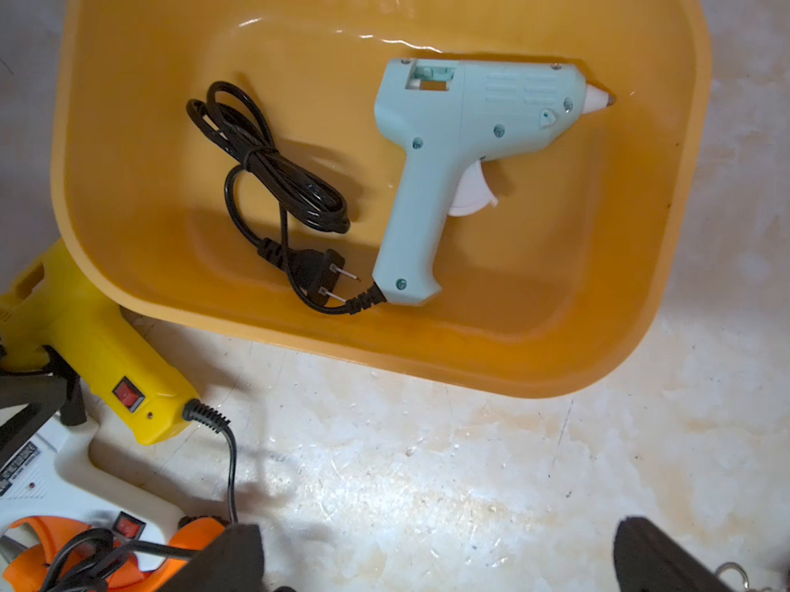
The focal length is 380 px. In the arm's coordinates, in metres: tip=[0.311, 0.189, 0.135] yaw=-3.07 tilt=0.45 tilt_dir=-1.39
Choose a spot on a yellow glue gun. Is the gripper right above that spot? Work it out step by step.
Yellow glue gun: pixel (52, 312)
Where the gripper would land: (446, 424)
Gap right in the picture ≈ -0.212 m
Gap up in the picture ≈ 0.058 m
Picture right, in the arm's axes = (cos(yaw), sin(yaw)) = (cos(-3.07), sin(-3.07)) = (-0.997, -0.072)
Picture up, in the arm's axes = (-sin(yaw), cos(yaw)) = (0.072, -0.997)
Move = gap right × picture right + gap up × picture up = -0.212 × (-0.997, -0.072) + 0.058 × (0.072, -0.997) = (0.216, -0.043) m
Goal = tip + move = (0.311, 0.189) + (0.216, -0.043) = (0.527, 0.146) m
Distance to move = √(0.216² + (-0.043)²) = 0.220 m
Lined up (within 0.02 m)? 0.220 ≥ 0.02, so no
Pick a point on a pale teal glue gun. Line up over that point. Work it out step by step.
Pale teal glue gun: pixel (462, 113)
Where the gripper would land: (446, 424)
Gap right in the picture ≈ 0.008 m
Gap up in the picture ≈ 0.147 m
Picture right, in the arm's axes = (cos(yaw), sin(yaw)) = (cos(-3.07), sin(-3.07)) = (-0.997, -0.072)
Picture up, in the arm's axes = (-sin(yaw), cos(yaw)) = (0.072, -0.997)
Move = gap right × picture right + gap up × picture up = 0.008 × (-0.997, -0.072) + 0.147 × (0.072, -0.997) = (0.003, -0.147) m
Goal = tip + move = (0.311, 0.189) + (0.003, -0.147) = (0.314, 0.042) m
Distance to move = √(0.003² + (-0.147)²) = 0.147 m
Lined up to begin with (within 0.02 m)? 0.147 ≥ 0.02, so no
